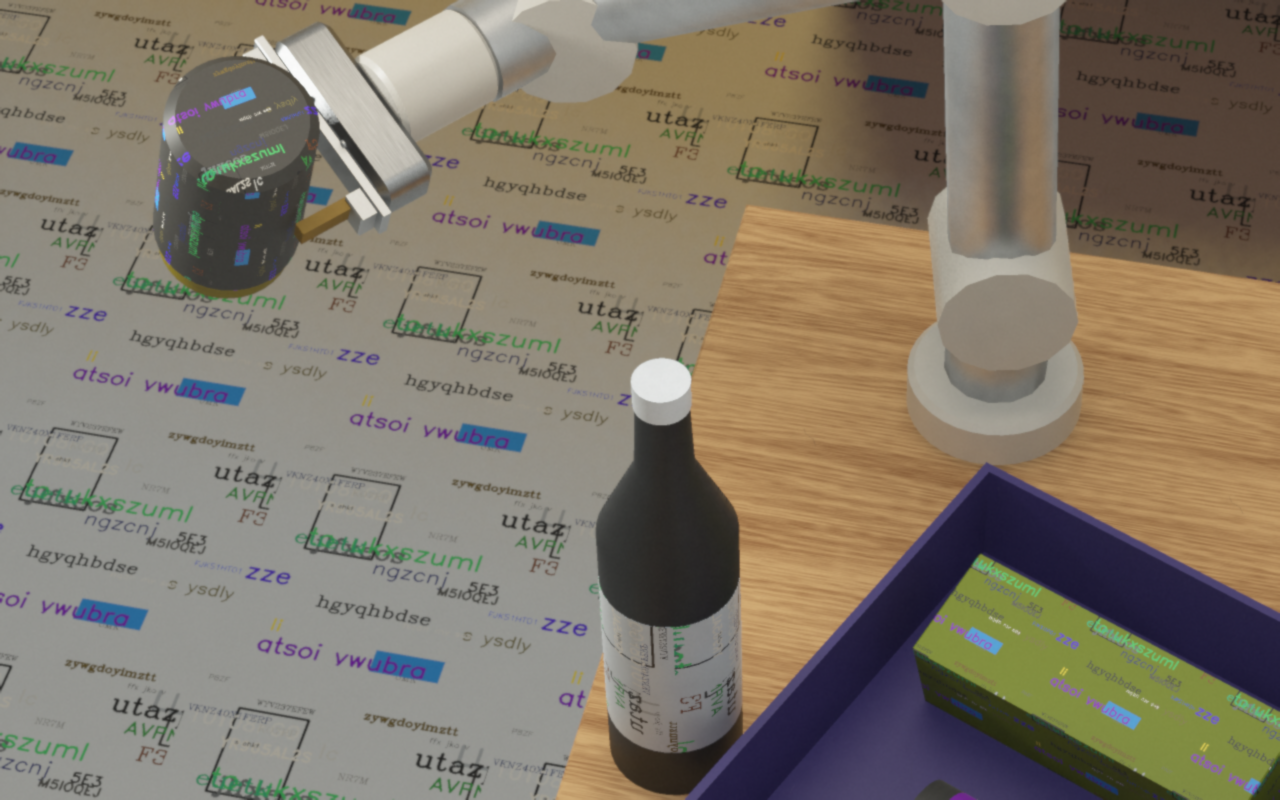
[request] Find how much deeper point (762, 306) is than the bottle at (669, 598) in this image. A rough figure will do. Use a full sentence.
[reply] The extra depth of point (762, 306) over the bottle at (669, 598) is 0.4m.
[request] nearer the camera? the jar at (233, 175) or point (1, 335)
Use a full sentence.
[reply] Between the jar at (233, 175) and point (1, 335), the one more in the foreground is the jar at (233, 175).
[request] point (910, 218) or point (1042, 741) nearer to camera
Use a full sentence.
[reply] Of point (1042, 741) and point (910, 218), the one nearer the lens is point (1042, 741).
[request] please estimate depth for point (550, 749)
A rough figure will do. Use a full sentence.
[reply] From the lens, point (550, 749) is about 2.9m away.
